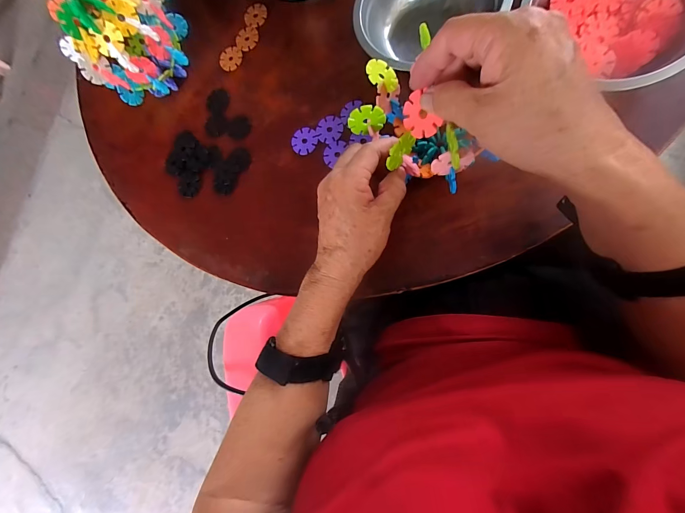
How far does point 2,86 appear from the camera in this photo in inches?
46.06

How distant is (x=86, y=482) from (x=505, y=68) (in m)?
1.498

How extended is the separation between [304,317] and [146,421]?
1067 millimetres

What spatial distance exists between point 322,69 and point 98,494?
1.387 m

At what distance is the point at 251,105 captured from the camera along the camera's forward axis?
38.0 centimetres

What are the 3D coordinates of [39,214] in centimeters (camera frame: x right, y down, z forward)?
(-112.1, -15.7, 113.1)

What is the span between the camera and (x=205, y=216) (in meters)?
0.381

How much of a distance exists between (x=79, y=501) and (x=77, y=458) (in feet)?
0.422

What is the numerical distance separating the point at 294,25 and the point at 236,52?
0.263 ft

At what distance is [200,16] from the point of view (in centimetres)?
44.3

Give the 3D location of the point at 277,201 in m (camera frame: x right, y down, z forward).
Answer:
(-0.076, -0.065, 0.362)

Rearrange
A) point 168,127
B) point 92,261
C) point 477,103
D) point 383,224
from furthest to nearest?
point 92,261 → point 168,127 → point 383,224 → point 477,103

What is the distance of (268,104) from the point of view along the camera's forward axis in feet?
1.226

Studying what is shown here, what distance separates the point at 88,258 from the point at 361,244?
1.240m

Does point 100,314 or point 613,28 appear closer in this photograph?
point 613,28

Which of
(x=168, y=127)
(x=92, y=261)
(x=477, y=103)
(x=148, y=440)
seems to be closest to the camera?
(x=477, y=103)

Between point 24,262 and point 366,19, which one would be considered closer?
point 366,19

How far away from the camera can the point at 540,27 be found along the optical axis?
148mm

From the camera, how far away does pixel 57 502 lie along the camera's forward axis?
100.4cm

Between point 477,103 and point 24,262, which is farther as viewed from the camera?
point 24,262

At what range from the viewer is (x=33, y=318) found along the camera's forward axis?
1.095 metres

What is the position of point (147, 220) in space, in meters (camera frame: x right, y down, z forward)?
(-0.257, -0.048, 0.403)

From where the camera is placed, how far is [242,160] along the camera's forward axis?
37.5cm
